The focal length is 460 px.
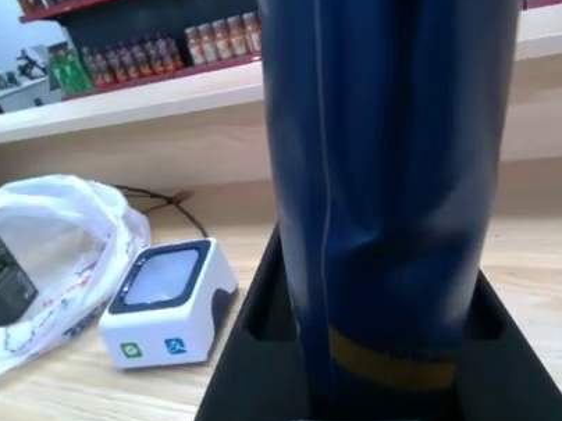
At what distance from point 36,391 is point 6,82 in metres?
4.485

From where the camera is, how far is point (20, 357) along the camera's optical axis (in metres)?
0.490

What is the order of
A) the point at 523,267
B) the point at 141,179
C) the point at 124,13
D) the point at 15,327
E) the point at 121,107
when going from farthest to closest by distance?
the point at 124,13, the point at 141,179, the point at 121,107, the point at 15,327, the point at 523,267

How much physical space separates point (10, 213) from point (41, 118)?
0.190 m

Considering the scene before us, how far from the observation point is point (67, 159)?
0.880 meters

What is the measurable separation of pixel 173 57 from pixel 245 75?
5.831 ft

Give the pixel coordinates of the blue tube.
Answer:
(390, 153)

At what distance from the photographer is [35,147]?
34.99 inches

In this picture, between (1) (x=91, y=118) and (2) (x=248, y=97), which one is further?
(1) (x=91, y=118)

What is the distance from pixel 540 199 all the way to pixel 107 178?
2.367 feet

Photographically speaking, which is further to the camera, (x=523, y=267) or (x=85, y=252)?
(x=85, y=252)

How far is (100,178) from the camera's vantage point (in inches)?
34.64

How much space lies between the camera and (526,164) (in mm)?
535

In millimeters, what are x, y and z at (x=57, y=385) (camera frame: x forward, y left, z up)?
(464, 216, -172)

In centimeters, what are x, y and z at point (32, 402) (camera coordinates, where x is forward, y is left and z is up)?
(45.4, 23.4, -18.4)

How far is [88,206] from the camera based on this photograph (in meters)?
0.654

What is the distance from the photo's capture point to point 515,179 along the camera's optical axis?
517mm

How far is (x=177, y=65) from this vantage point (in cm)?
225.2
